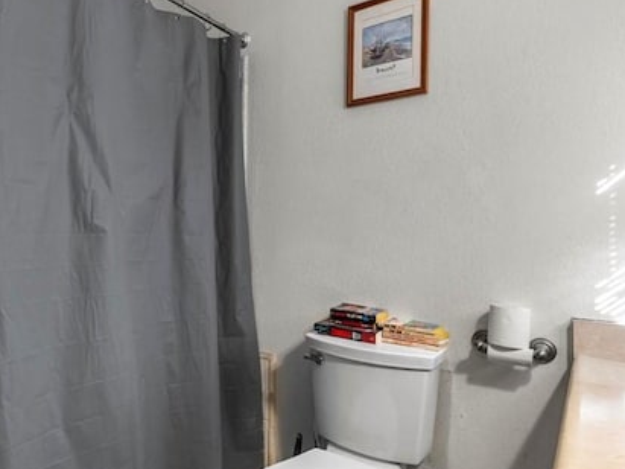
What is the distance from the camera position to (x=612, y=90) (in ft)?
4.33

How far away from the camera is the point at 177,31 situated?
147 cm

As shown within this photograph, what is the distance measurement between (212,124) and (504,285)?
1132 millimetres

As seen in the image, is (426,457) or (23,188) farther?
(426,457)

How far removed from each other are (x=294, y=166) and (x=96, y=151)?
78cm

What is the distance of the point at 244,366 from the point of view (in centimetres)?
166

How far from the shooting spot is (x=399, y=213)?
157 centimetres

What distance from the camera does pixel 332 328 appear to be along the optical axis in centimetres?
149

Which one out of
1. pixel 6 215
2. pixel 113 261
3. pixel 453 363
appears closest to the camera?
pixel 6 215

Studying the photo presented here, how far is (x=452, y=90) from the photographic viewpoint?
150 centimetres

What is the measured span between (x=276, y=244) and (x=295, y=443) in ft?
2.57

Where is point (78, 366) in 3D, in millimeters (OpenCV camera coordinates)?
(-629, 353, 1117)

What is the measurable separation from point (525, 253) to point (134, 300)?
1165 mm

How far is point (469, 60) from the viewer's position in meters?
1.48

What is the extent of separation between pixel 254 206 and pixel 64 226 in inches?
33.2

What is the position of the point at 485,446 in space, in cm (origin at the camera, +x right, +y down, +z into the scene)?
(52, 65, 142)

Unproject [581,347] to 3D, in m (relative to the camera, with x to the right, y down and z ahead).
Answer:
(0.71, 0.31, 1.30)

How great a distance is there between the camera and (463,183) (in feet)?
4.86

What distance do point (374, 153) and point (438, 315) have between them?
59cm

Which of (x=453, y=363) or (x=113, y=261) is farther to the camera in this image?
(x=453, y=363)

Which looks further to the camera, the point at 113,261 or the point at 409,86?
the point at 409,86

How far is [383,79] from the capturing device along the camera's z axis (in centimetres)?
160

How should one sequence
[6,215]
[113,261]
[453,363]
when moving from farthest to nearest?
[453,363] → [113,261] → [6,215]
